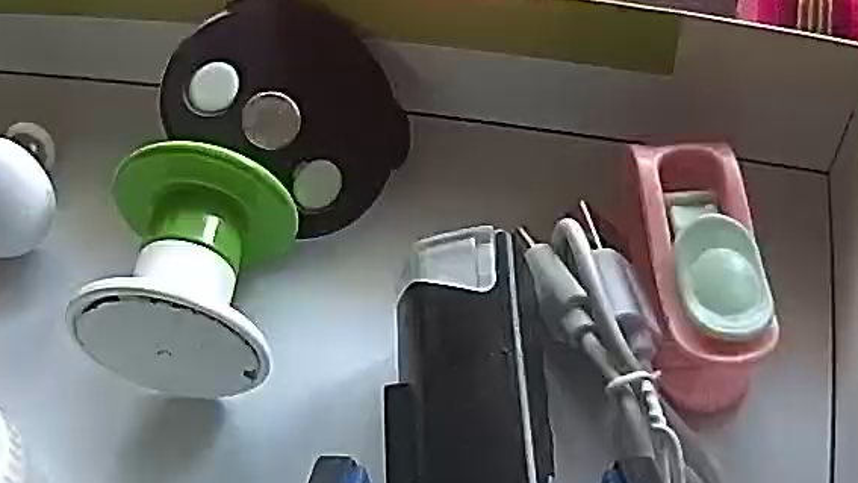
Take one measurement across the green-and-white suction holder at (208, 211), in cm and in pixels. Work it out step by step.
Actual span: about 4.1 cm
Edge pixels: (152, 387), (233, 153)
Span in the image = sqrt((233 - 152)^2 + (387 - 153)^2) = 248 px
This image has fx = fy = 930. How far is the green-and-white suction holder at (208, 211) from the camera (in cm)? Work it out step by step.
Depth = focal length * actual span / span in the image = 930 * 4.1 / 248 = 15.4 cm
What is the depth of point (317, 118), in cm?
16.4
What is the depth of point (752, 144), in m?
0.177
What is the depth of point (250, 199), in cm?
15.1
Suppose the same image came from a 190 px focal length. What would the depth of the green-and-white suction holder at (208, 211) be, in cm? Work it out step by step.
Depth = focal length * actual span / span in the image = 190 * 4.1 / 248 = 3.1 cm
